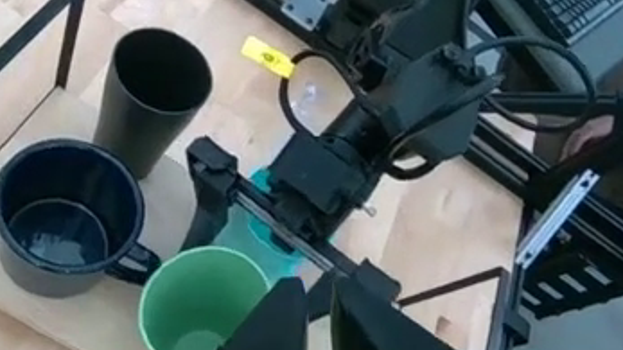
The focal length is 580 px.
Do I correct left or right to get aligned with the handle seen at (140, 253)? left
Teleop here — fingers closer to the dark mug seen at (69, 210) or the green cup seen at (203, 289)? green cup
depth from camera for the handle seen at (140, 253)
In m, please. 0.433
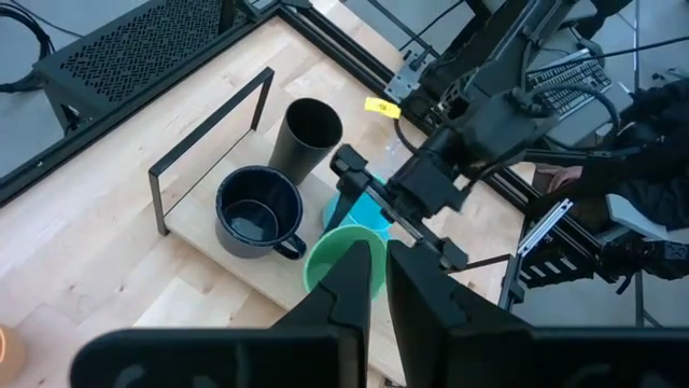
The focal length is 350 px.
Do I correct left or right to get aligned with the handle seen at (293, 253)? left
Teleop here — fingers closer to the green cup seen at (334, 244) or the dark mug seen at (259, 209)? green cup
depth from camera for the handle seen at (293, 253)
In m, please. 0.459
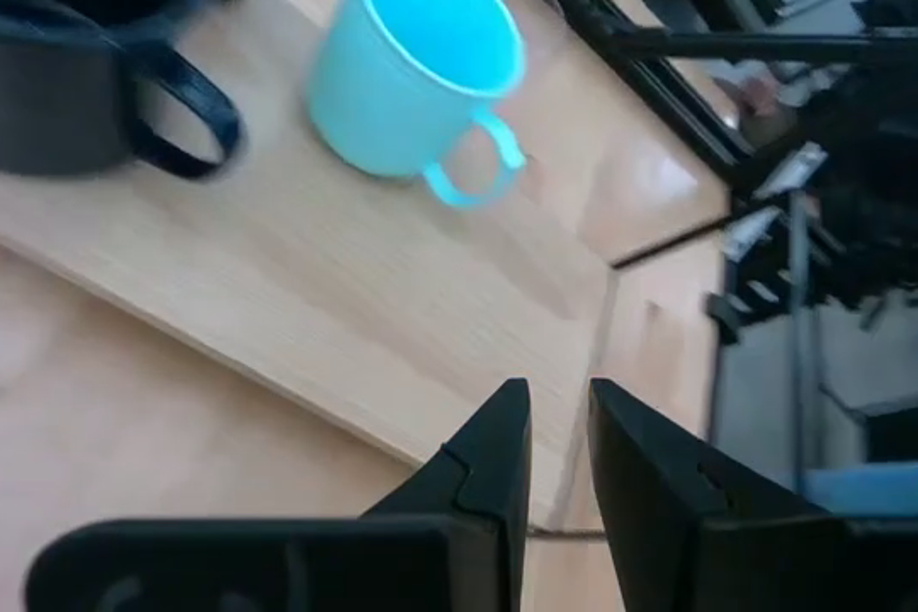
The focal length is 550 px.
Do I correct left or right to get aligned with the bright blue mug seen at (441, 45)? left
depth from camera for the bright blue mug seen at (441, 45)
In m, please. 0.291
